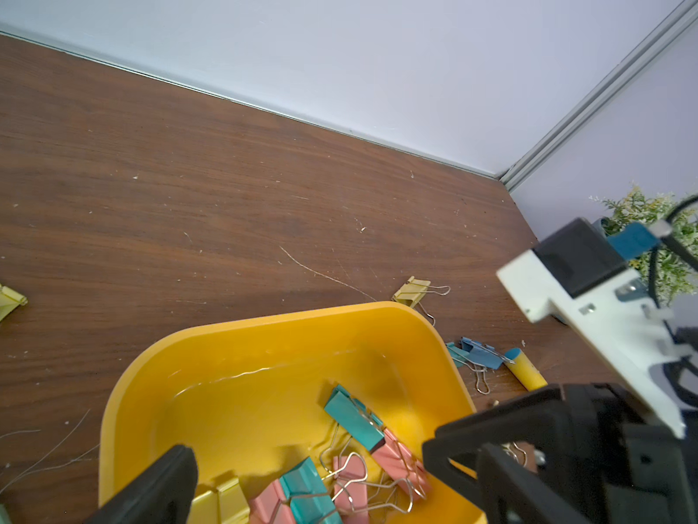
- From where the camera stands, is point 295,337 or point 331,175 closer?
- point 295,337
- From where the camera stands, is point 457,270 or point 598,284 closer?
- point 598,284
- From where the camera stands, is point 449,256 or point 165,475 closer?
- point 165,475
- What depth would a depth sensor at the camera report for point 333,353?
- 280 millimeters
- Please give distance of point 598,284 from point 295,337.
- 187 millimeters
